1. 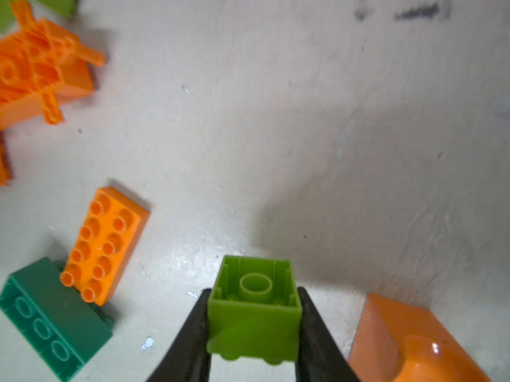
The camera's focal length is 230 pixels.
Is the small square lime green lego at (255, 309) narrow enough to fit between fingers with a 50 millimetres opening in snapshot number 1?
yes
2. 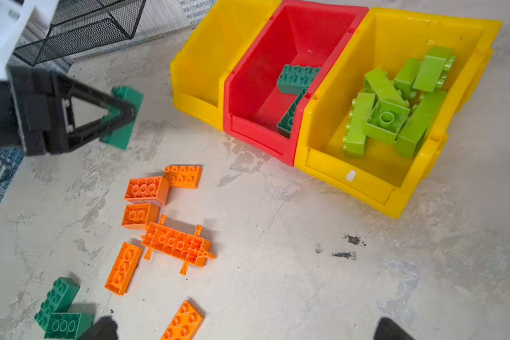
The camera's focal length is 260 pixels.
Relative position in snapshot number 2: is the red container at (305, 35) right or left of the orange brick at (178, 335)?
right
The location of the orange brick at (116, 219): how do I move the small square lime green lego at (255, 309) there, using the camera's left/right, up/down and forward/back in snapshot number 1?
78 millimetres left / 20 millimetres up / 51 millimetres forward
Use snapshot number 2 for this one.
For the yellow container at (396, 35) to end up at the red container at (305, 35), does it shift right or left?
left
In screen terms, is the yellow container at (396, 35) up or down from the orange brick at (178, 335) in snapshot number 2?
up
